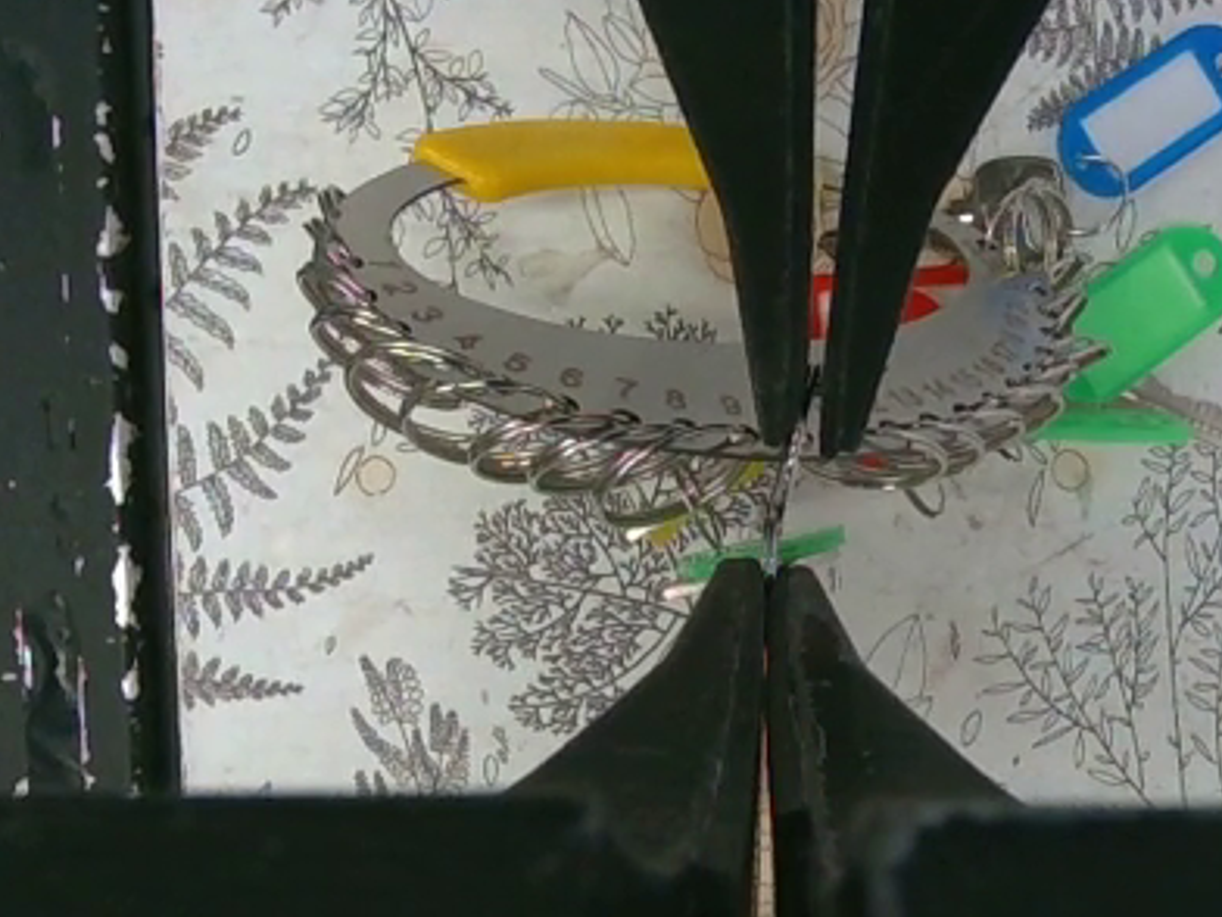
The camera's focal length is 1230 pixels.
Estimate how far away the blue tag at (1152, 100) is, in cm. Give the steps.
Physical size ≈ 2.1 cm
Edges: (1131, 68), (1188, 154)
Size in pixels = √((1188 - 1131)² + (154 - 68)²) = 103 px
Depth = focal length × physical size / size in pixels = 1230 × 2.1 / 103 = 25.1 cm
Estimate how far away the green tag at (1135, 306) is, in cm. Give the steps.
Physical size ≈ 2.1 cm
Edges: (1109, 271), (1171, 354)
Size in pixels = √((1171 - 1109)² + (354 - 271)²) = 104 px
Depth = focal length × physical size / size in pixels = 1230 × 2.1 / 104 = 24.8 cm
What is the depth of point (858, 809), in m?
0.08
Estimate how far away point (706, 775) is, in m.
0.08
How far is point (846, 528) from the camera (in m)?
0.25
